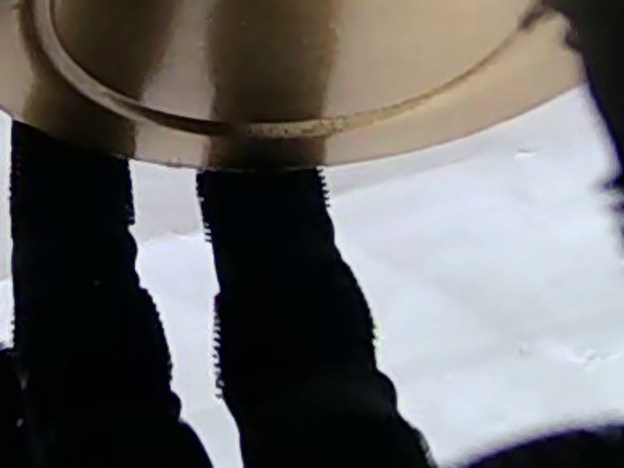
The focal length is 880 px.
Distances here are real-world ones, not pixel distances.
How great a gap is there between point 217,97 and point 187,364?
186 mm

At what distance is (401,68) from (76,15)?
1.70 inches

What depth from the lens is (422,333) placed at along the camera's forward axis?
0.998ft

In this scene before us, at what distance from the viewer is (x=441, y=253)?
1.017 feet

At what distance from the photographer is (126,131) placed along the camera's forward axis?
12.1 cm

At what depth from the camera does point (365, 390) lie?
5.48 inches

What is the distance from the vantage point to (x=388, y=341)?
0.989ft

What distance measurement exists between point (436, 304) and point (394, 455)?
17.5cm

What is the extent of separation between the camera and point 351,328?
0.467ft

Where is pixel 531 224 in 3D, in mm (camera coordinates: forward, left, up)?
(319, -68, 5)

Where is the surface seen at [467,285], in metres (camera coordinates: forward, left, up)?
(0.310, -0.046, -0.015)

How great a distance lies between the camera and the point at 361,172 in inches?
12.11

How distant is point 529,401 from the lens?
309 mm

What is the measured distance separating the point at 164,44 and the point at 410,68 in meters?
0.03

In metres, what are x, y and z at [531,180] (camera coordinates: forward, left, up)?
(0.321, -0.069, 0.020)

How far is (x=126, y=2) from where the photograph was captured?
9.9 centimetres

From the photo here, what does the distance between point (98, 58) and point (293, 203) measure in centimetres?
4.6
